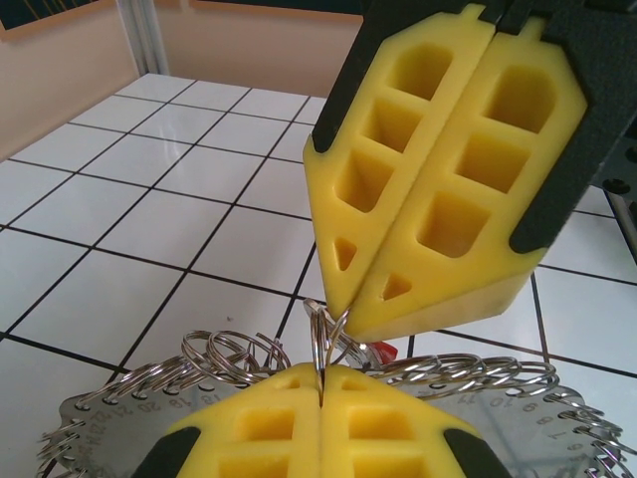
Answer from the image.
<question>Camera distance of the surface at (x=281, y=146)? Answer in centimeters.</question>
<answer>Around 51.2 cm.</answer>
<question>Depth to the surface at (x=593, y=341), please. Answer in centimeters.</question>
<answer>Depth: 30.7 cm.</answer>
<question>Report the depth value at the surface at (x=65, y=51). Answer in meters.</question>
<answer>Close to 0.565 m.</answer>
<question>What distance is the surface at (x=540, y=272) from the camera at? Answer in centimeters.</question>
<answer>Maybe 35.9 cm.</answer>
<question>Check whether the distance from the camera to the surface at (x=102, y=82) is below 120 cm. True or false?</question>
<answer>True.</answer>
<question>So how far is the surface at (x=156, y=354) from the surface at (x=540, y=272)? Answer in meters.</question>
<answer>~0.336 m</answer>
